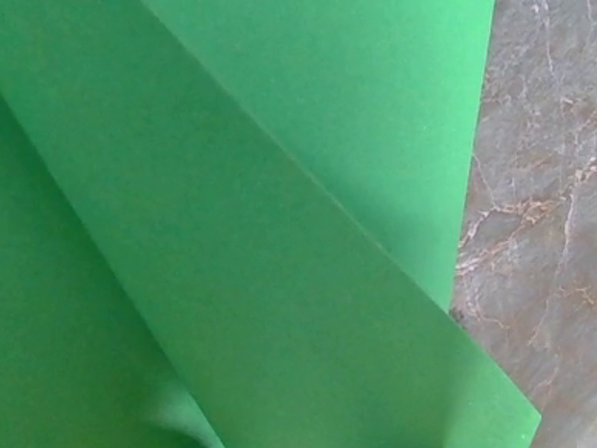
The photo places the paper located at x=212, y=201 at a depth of 0.065 meters.
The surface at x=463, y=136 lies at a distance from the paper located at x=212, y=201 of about 0.056 meters.
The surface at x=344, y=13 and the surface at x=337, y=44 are 0.004 meters apart.
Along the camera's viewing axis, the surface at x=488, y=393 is 0.089 meters out.
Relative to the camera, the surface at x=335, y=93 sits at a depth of 0.083 meters.
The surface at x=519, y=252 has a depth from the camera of 0.132 meters.
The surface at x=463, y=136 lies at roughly 0.105 meters from the camera.
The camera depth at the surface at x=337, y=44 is 0.081 meters.
